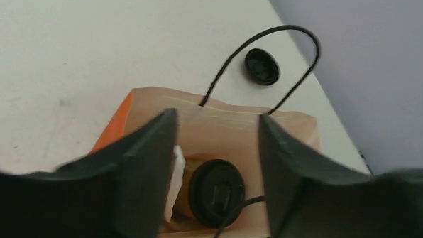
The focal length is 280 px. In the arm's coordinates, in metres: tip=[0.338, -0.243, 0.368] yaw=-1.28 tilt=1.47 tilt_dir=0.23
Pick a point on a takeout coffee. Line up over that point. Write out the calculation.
Takeout coffee: at (211, 192)
Where the gripper would land: (101, 204)
Offset right in the image: about 0.113 m
Offset up in the image: about 0.010 m
Image right, in the arm's axes = (cos(yaw), sin(yaw)) = (cos(-1.28), sin(-1.28)) = (0.287, -0.958)
Image up, in the arm's axes = (-sin(yaw), cos(yaw)) = (0.958, 0.287)
Move = offset right * image right + offset up * image up = 0.113 * (0.287, -0.958) + 0.010 * (0.958, 0.287) = (0.042, -0.105) m
Goal = tip + move = (0.338, -0.243) + (0.042, -0.105) = (0.380, -0.348) m
Distance to move = sqrt(0.042^2 + (-0.105)^2) = 0.113 m
Already lined up (within 0.02 m)? 0.113 >= 0.02, so no
